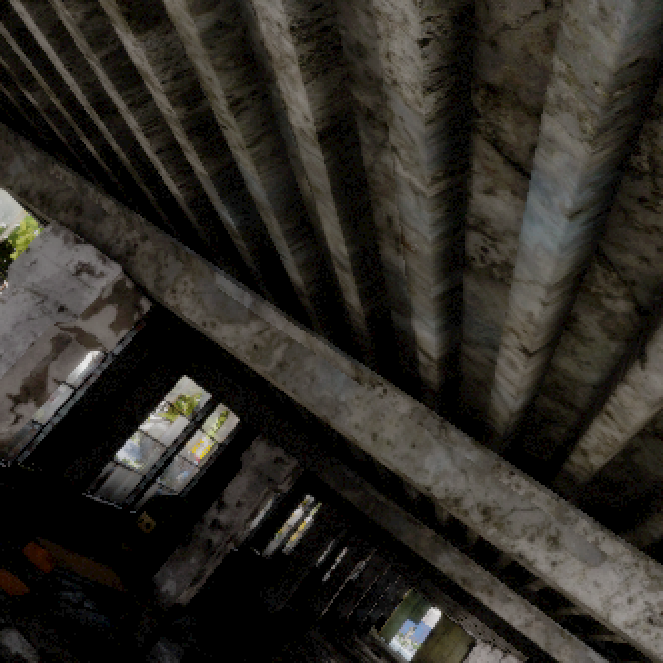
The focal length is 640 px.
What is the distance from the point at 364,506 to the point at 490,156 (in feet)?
27.2

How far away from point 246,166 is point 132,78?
94 cm

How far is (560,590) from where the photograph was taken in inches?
144

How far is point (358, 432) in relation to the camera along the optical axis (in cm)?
416

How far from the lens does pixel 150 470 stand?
1377 cm

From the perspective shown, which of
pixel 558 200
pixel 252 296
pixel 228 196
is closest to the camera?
pixel 558 200

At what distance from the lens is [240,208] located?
4.13 meters

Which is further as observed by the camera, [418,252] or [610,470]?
[610,470]

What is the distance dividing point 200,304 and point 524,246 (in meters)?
3.03

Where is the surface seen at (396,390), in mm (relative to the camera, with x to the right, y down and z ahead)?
(413, 391, 4047)

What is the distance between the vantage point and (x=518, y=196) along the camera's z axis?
90.3 inches

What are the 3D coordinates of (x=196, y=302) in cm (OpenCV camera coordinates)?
(-99, -19, 476)

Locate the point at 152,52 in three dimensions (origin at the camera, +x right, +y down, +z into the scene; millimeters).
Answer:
(-810, -1244, 3061)

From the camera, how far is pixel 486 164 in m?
2.28

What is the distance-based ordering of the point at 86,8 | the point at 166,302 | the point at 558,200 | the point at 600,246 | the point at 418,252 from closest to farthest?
1. the point at 558,200
2. the point at 600,246
3. the point at 418,252
4. the point at 86,8
5. the point at 166,302

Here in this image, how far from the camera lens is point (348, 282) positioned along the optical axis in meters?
3.64

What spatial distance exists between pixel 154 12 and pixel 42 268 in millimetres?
2708

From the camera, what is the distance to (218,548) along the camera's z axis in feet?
32.3

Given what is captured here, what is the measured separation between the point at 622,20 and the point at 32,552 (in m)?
8.43

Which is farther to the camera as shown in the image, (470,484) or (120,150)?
(120,150)

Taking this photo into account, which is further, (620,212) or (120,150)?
(120,150)

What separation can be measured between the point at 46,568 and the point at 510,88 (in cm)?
792

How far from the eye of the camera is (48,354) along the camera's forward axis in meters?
4.93
